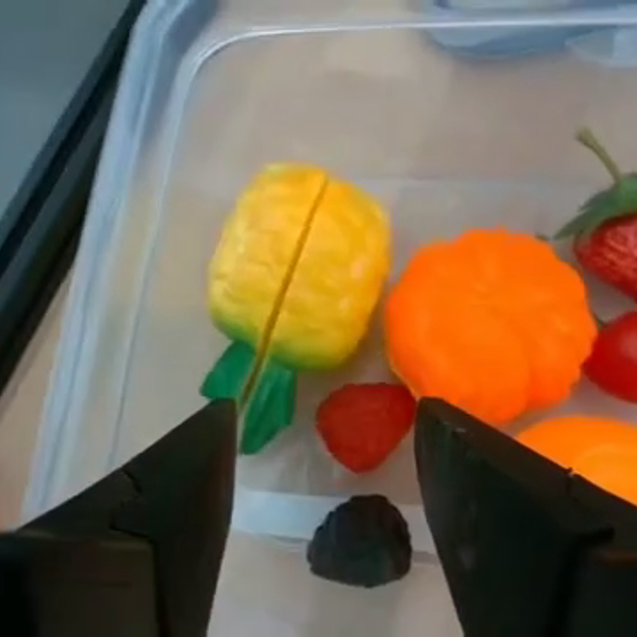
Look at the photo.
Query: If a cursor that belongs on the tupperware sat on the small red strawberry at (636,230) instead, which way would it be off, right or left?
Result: right
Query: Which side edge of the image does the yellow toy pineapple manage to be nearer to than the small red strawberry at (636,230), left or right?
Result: left
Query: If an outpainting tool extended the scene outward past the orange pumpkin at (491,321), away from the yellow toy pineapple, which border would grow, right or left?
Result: right
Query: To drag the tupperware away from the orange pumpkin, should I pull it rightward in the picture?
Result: no
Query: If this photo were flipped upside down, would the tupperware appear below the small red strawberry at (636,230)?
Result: yes
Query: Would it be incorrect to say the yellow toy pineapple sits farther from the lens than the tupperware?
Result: yes
